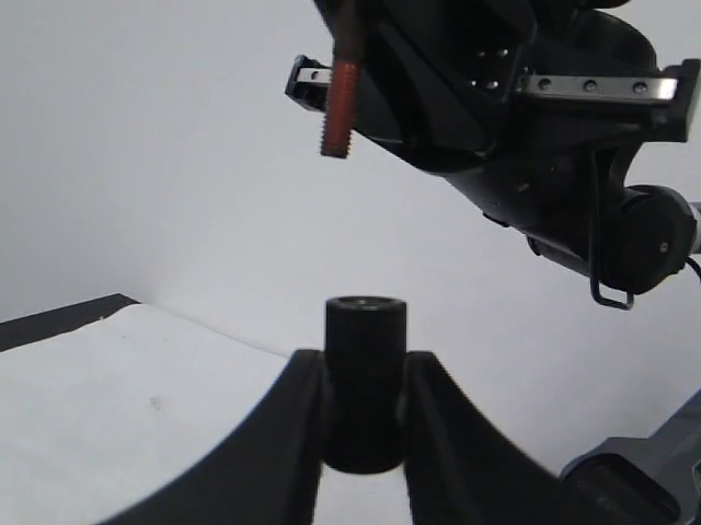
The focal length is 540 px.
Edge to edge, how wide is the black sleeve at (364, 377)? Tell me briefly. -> 1.4cm or so.
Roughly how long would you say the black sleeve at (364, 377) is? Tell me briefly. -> close to 3.4cm
